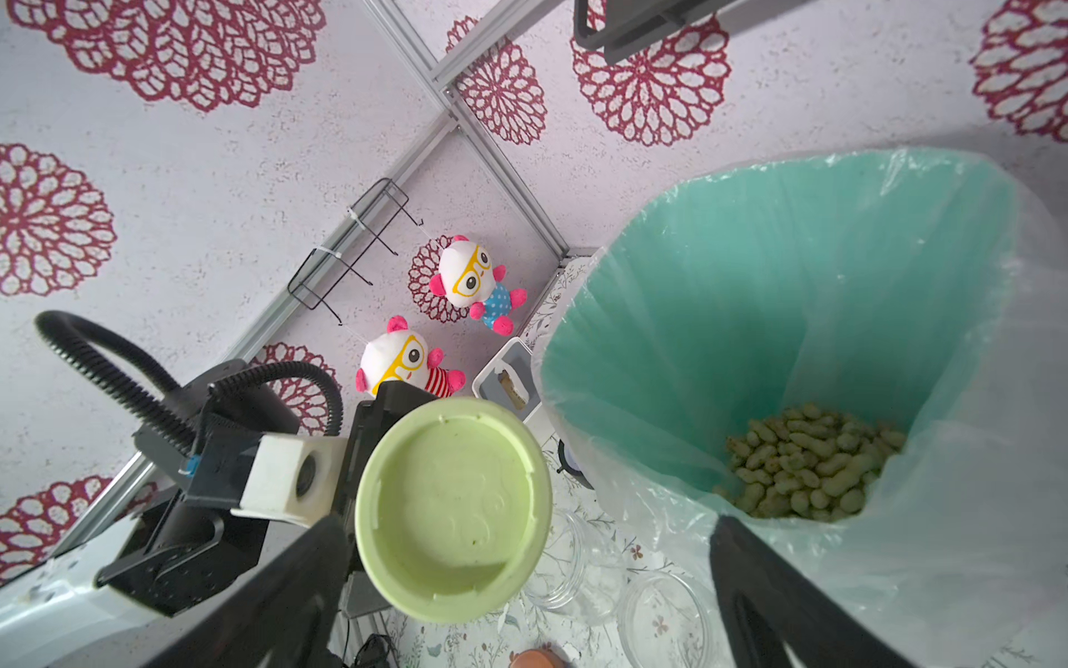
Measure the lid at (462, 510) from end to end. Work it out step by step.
True size ~ 7.3 cm
Endpoints: (354, 510), (552, 510)
Size in pixels = 552 - 354 = 198 px
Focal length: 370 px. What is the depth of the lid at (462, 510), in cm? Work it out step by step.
Depth = focal length * true size / size in pixels = 370 * 7.3 / 198 = 13.6 cm
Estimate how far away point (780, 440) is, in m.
0.345
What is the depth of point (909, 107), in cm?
34.8
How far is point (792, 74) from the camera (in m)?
0.382
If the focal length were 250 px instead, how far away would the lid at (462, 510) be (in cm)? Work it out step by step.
Depth = focal length * true size / size in pixels = 250 * 7.3 / 198 = 9.2 cm
